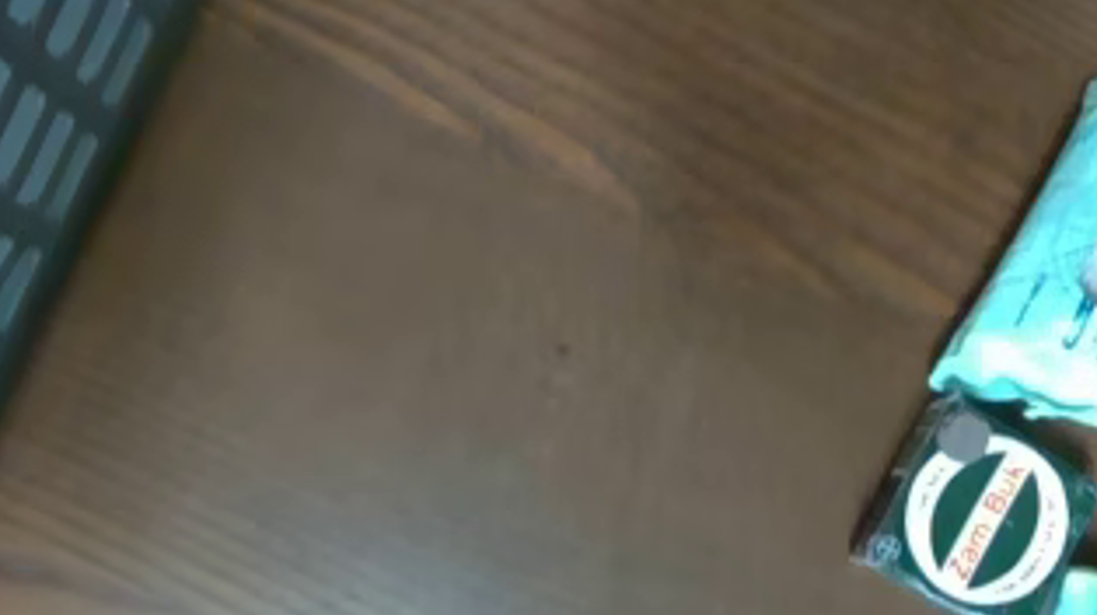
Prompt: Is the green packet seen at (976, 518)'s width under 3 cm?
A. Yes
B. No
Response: B. No

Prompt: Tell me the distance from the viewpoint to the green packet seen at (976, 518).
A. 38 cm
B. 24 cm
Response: A. 38 cm

